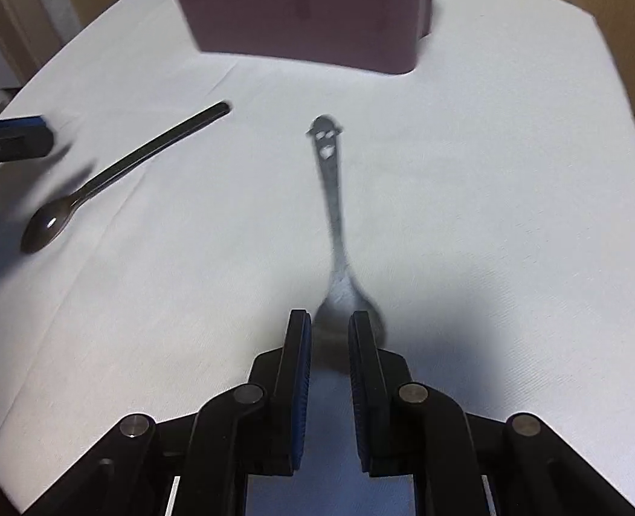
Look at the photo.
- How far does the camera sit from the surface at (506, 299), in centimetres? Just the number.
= 13.4
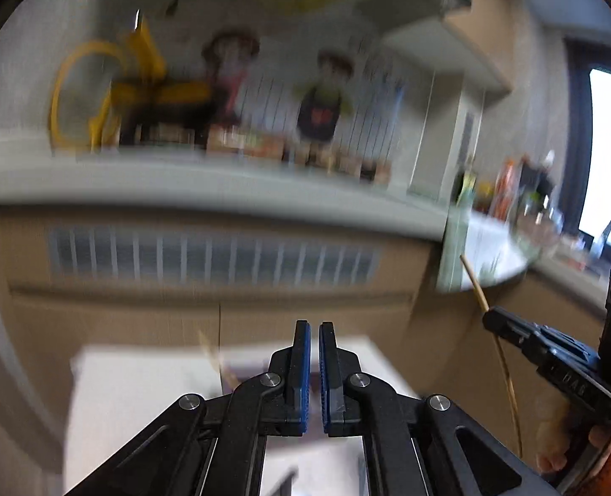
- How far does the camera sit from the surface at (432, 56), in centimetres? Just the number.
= 81.2
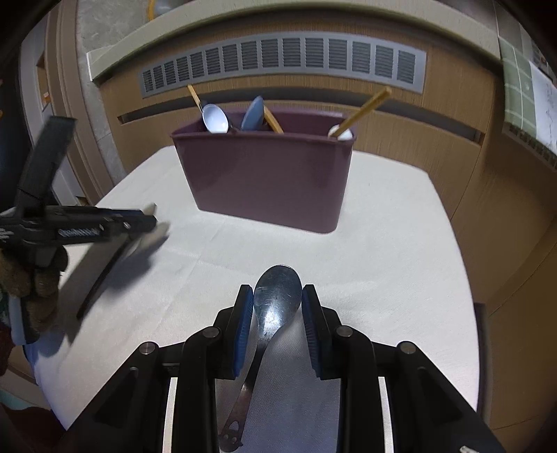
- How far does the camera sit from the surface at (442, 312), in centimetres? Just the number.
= 14.4
